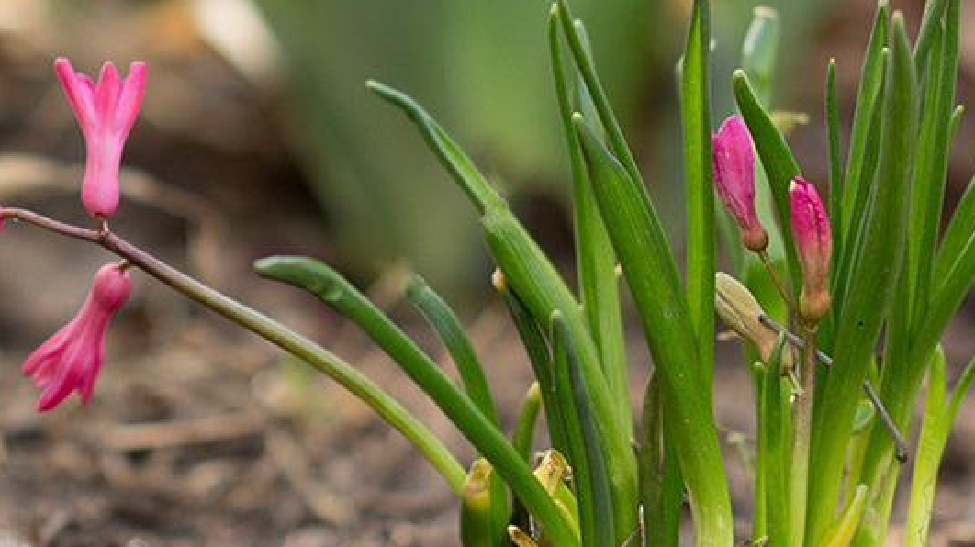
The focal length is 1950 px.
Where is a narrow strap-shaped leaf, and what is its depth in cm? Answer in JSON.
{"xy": [674, 379], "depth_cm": 32.1}
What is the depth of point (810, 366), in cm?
32.2
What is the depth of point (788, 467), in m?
0.331
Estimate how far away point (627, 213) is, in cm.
31.6
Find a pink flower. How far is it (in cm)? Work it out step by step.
Location: (103, 127)
Endpoints: (103, 66), (103, 217)
Size in the image = 217 − 66 = 151 px
Actual size ≈ 2.4 cm
Depth = focal length × actual size / size in the image = 1950 × 2.4 / 151 = 31.0 cm
